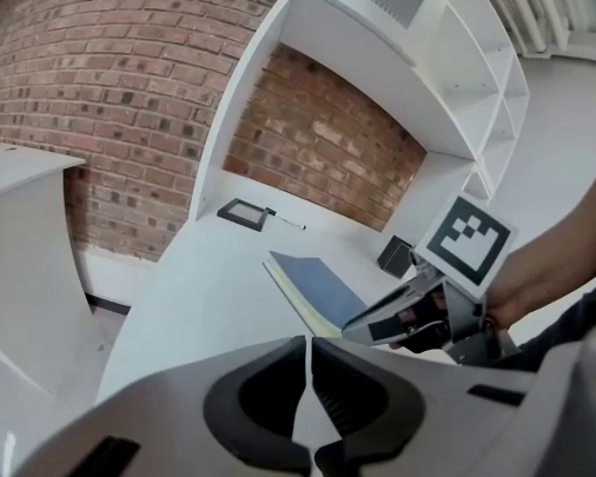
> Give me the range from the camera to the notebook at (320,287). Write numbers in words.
three hundred twenty-six millimetres
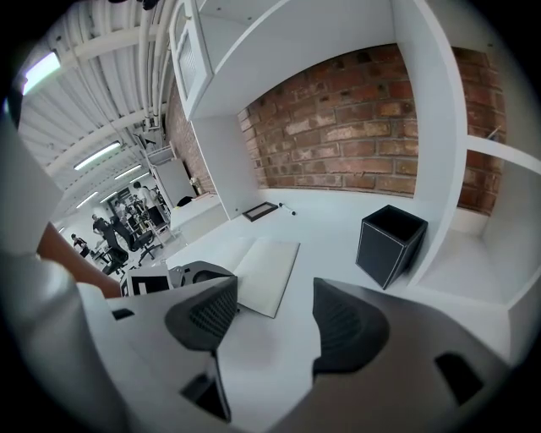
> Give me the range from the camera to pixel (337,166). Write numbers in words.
four hundred forty-two millimetres
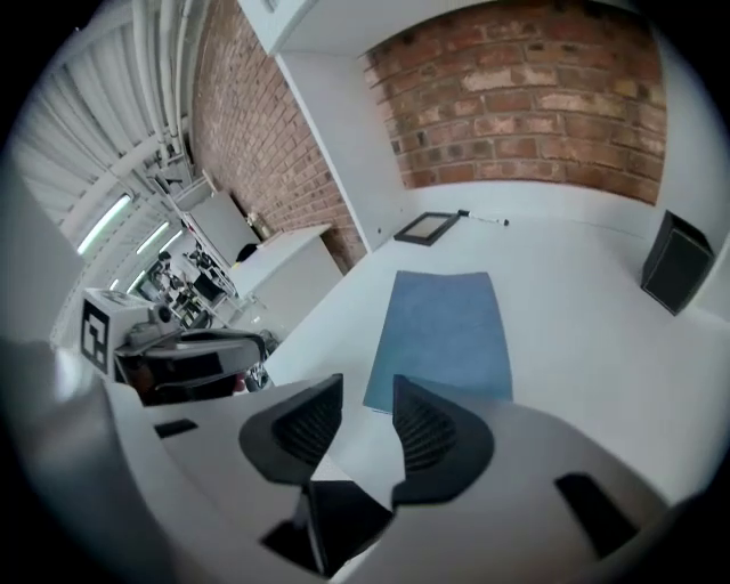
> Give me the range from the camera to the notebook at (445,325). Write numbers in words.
two hundred nineteen millimetres
